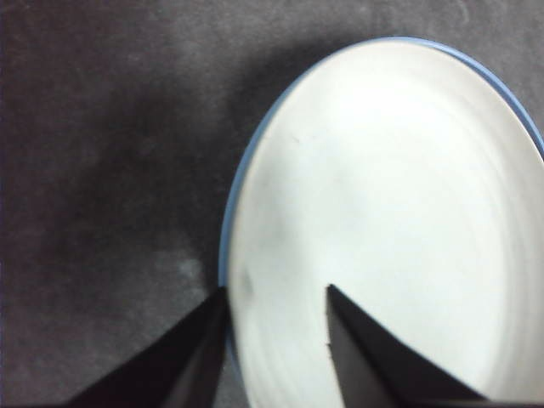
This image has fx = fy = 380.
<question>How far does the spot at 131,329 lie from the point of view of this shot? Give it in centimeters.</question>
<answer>14.7 centimeters</answer>
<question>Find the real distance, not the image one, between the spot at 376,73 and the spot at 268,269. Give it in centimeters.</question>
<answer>9.6 centimeters</answer>
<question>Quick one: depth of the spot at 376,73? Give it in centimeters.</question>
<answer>16.9 centimeters</answer>
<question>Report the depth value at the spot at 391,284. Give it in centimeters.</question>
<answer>18.7 centimeters</answer>
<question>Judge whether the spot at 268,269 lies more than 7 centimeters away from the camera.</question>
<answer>Yes</answer>
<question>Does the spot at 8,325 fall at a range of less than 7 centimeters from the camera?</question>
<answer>No</answer>
